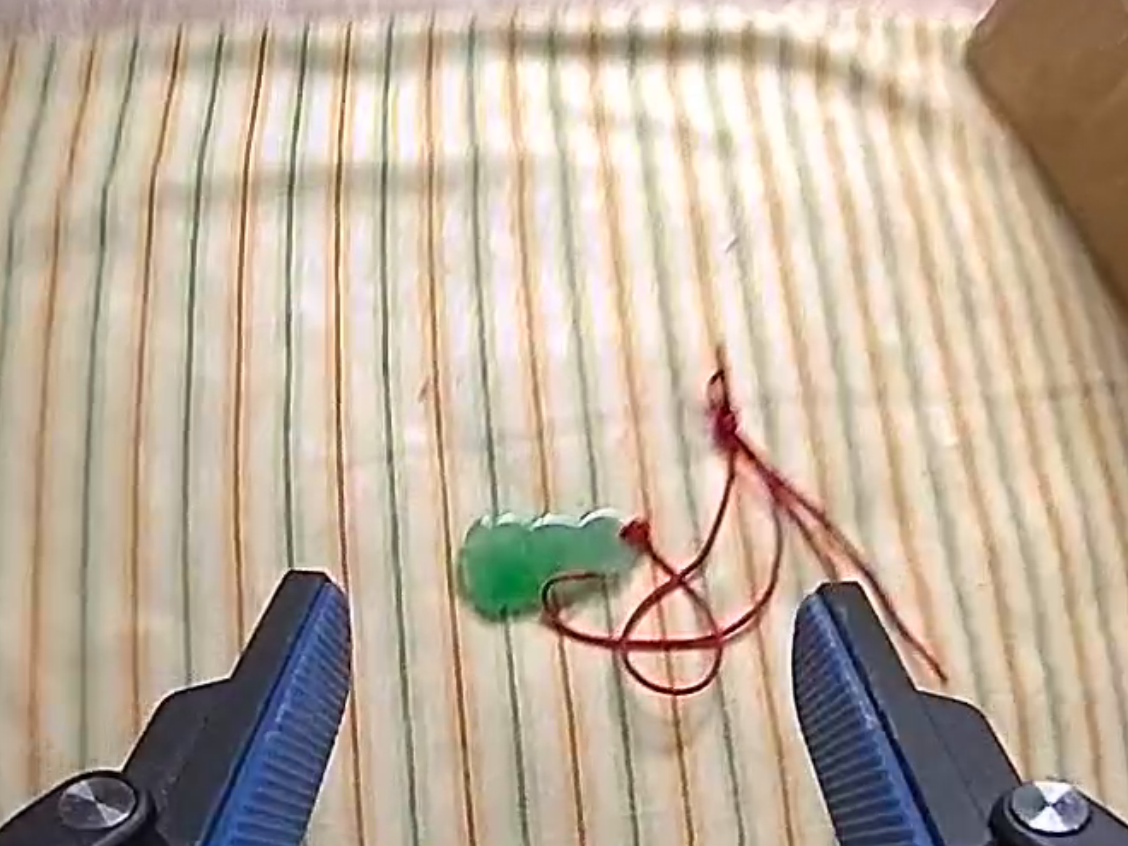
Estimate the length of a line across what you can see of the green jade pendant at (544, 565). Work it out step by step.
Real size ≈ 3.2 cm
Edges: (456, 569), (636, 562)
Size in pixels = √((636 − 456)² + (569 − 562)²) = 180 px
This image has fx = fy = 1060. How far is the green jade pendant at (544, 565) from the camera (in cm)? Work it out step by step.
Depth = focal length × real size ÷ size in pixels = 1060 × 3.2 ÷ 180 = 18.8 cm
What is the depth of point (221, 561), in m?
0.17
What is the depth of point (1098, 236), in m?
0.24
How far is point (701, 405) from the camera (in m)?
0.21
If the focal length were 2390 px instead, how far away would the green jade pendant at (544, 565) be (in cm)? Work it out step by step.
Depth = focal length × real size ÷ size in pixels = 2390 × 3.2 ÷ 180 = 42.5 cm
